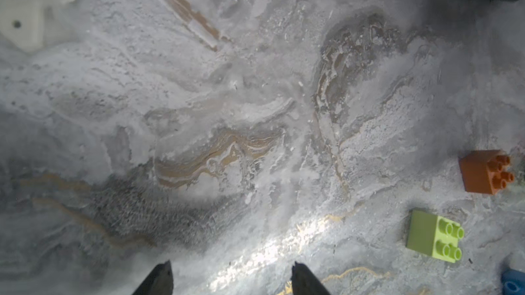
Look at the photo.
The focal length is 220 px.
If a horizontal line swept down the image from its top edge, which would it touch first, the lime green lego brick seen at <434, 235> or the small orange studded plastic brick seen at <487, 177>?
the small orange studded plastic brick
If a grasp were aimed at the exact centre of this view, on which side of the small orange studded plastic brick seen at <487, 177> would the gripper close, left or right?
left
